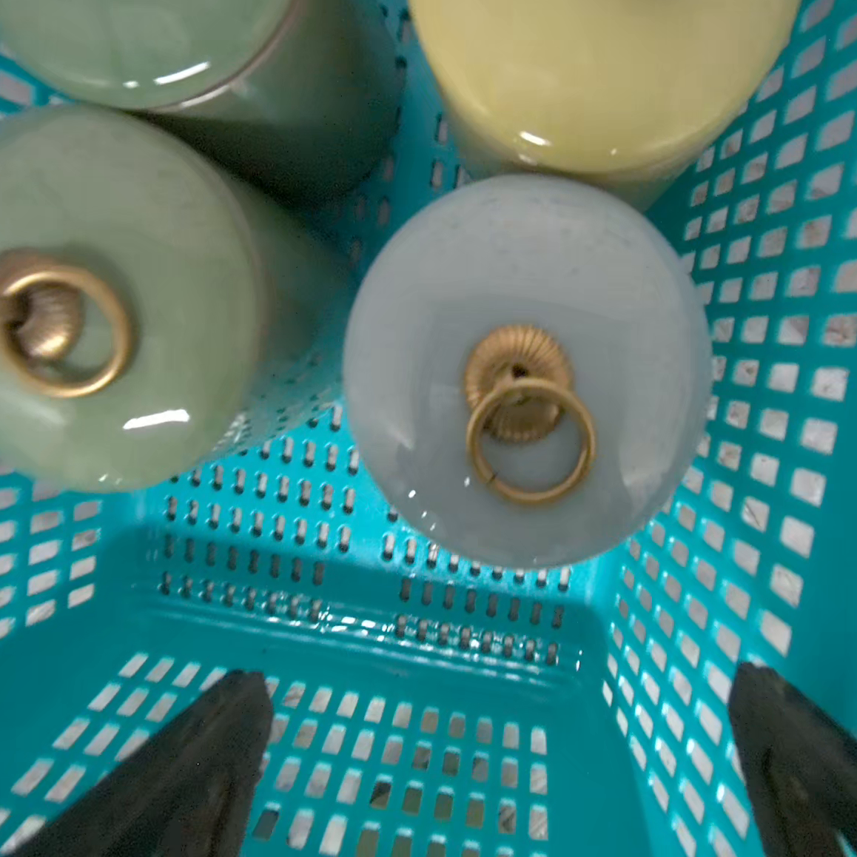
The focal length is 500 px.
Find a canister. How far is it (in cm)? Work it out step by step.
Pixel: (130, 306)
Endpoints: (17, 468), (214, 166)
Apparent span = √((214 − 17)² + (468 − 166)²) = 361 px
True span ≈ 7.7 cm
Distance = focal length × true span / apparent span = 500 × 7.7 / 361 = 10.7 cm
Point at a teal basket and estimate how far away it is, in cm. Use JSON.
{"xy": [500, 710], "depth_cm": 19.2}
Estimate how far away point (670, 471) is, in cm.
10.2
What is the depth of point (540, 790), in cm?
17.0
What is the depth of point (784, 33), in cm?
9.3
